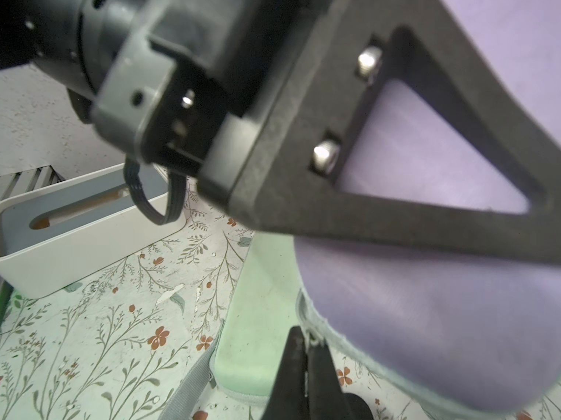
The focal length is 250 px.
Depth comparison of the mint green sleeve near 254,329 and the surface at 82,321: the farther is the surface at 82,321.
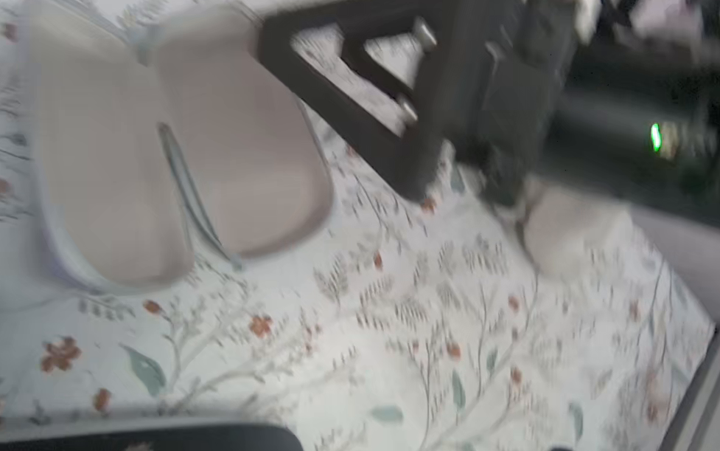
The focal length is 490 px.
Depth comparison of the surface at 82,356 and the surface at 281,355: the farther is the surface at 281,355.
